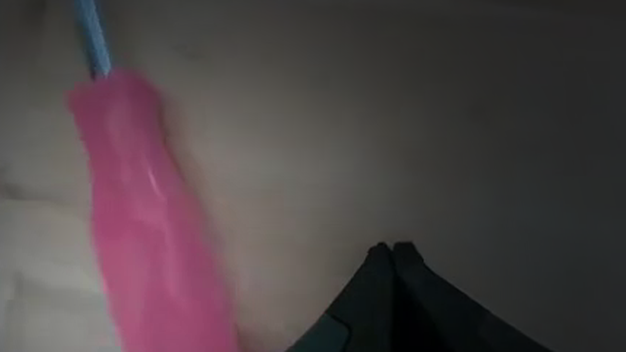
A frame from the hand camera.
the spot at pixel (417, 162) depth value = 11.1 cm
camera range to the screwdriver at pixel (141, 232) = 11.7 cm
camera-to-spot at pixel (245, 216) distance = 11.7 cm
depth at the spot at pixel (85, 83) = 12.4 cm
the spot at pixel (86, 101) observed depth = 12.0 cm
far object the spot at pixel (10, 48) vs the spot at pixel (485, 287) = the spot at pixel (10, 48)
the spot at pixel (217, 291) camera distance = 11.6 cm
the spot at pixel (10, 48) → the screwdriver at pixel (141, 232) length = 6.1 cm
